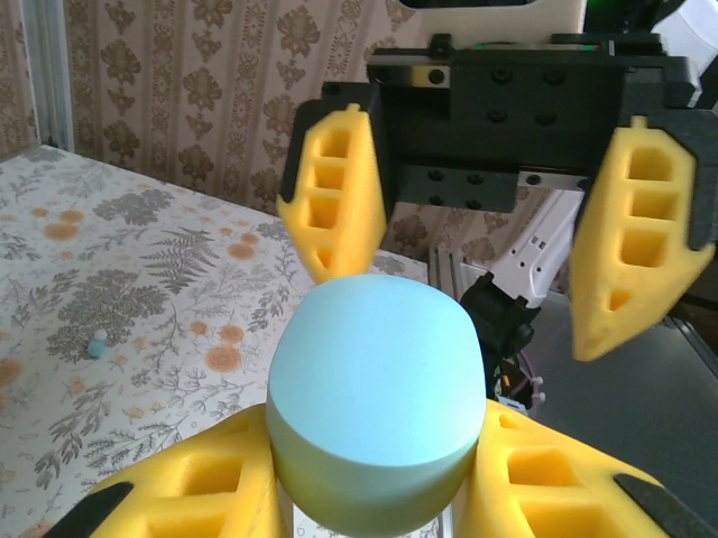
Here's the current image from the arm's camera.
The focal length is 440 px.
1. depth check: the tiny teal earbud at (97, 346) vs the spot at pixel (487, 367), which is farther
The more distant is the spot at pixel (487, 367).
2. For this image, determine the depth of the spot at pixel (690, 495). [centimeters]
Roughly 53.9 cm.
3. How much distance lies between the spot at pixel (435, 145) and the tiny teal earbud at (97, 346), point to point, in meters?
Straight line: 0.435 m.
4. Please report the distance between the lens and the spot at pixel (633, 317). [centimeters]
Around 11.0 cm.
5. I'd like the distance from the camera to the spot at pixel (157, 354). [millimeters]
That's 475 mm.
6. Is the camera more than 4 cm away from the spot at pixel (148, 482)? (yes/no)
yes
